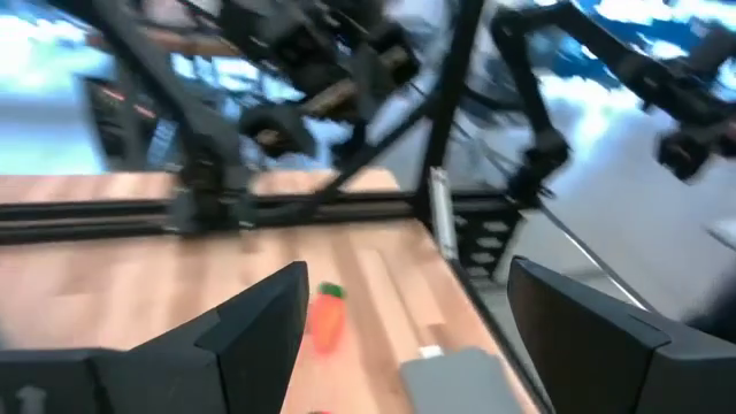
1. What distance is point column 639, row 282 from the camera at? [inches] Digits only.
80
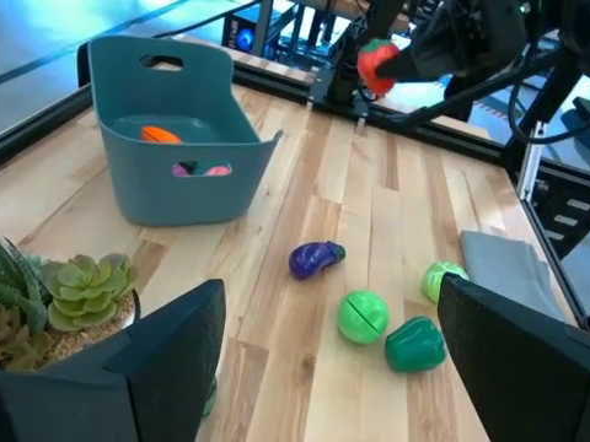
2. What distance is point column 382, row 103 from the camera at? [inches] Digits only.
34
